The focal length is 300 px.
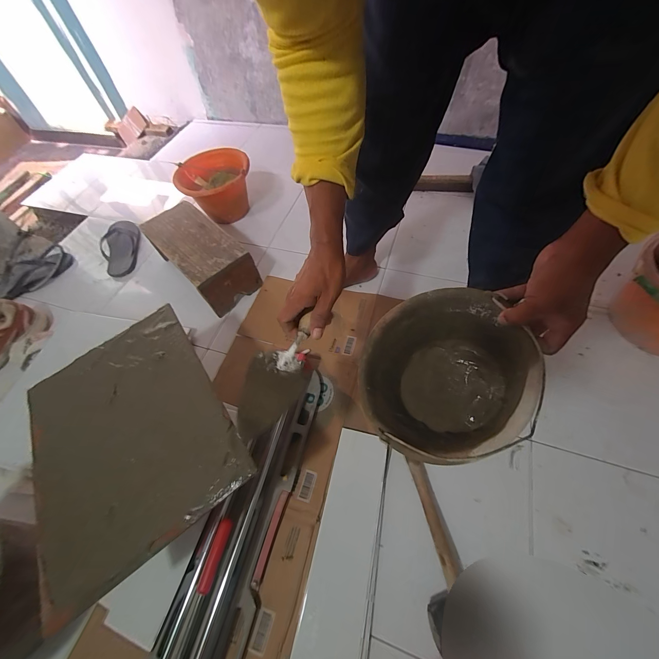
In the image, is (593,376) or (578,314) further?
(593,376)

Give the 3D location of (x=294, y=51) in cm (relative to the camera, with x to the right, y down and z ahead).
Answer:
(-3.6, -28.7, 30.5)

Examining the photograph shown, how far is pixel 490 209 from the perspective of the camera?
19.59 inches

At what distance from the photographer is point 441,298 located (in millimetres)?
481

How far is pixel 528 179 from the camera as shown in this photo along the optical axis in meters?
0.43

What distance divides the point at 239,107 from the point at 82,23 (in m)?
0.80

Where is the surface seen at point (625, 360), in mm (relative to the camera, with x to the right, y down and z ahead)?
(642, 68, 643)

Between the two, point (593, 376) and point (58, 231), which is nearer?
point (593, 376)

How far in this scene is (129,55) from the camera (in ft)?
4.82

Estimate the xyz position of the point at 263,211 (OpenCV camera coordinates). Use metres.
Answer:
(-0.255, -0.455, 1.142)

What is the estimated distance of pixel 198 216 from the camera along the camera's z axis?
0.91 meters

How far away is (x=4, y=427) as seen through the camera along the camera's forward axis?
0.77 meters

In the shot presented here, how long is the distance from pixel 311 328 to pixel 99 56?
6.849 feet

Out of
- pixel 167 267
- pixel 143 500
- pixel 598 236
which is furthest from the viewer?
pixel 167 267

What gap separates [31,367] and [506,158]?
1203 millimetres

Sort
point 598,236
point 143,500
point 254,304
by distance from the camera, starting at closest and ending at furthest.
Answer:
point 598,236 → point 143,500 → point 254,304

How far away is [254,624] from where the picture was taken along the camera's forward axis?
1.642 feet

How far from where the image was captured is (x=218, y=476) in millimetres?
417

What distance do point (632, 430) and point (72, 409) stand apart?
1098 mm

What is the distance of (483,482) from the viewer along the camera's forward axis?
0.61 meters

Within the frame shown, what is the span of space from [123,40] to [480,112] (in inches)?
66.84

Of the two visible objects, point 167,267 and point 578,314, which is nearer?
point 578,314

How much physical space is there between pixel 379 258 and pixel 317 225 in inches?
22.50
